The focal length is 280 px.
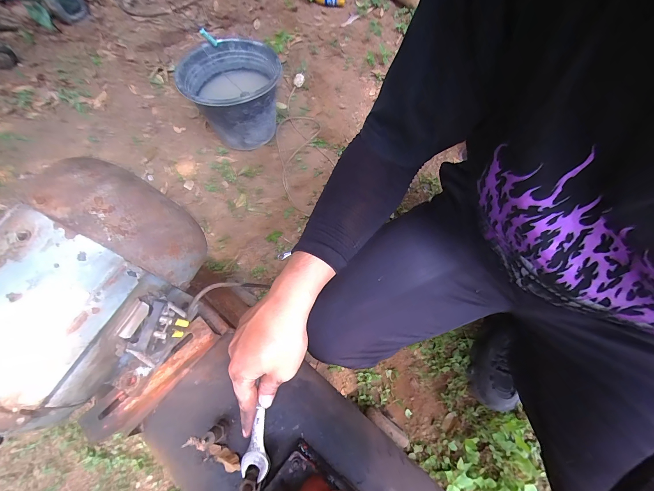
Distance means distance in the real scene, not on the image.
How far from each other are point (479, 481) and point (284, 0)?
159.6 centimetres

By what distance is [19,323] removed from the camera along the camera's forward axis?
0.210m

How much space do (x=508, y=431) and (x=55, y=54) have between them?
67.43 inches

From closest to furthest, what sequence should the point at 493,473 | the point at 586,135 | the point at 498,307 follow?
the point at 586,135 → the point at 498,307 → the point at 493,473

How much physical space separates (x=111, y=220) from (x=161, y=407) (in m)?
0.273

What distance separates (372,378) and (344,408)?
0.235m

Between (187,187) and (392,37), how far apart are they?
0.918 metres

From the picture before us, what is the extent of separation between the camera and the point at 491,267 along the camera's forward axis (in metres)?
0.415

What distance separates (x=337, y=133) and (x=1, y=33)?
47.50 inches

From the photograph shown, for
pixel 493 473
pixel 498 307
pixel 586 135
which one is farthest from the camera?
pixel 493 473

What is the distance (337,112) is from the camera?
984mm

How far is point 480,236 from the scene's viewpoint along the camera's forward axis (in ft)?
1.351

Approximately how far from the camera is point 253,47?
791 millimetres

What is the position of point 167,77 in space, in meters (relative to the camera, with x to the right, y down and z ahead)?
(-0.559, -0.586, 0.972)

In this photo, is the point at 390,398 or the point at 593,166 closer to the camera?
the point at 593,166

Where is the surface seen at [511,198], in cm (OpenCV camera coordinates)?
(17.3, -4.4, 26.0)

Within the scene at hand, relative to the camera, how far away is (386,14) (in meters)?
1.056

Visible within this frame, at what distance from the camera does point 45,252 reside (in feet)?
0.737

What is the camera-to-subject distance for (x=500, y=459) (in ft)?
1.833

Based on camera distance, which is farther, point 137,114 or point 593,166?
point 137,114

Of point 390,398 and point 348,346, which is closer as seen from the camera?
point 348,346

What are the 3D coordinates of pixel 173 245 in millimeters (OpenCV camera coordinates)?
(-153, 0, 277)

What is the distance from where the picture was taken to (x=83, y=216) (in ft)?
0.759
